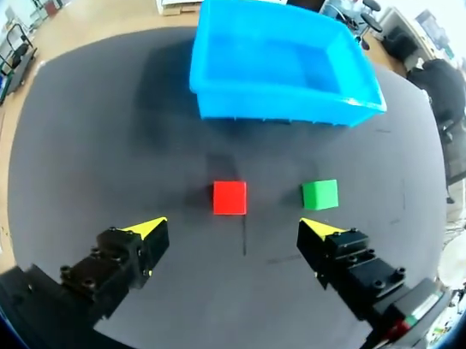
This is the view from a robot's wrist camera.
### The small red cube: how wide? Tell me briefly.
Maybe 3.1 centimetres.

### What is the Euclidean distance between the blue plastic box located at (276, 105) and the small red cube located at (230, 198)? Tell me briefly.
~10.0 centimetres

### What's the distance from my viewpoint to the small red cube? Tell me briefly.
Roughly 15.8 centimetres.

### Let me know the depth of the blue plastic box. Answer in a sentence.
It's roughly 17.2 centimetres from the lens.

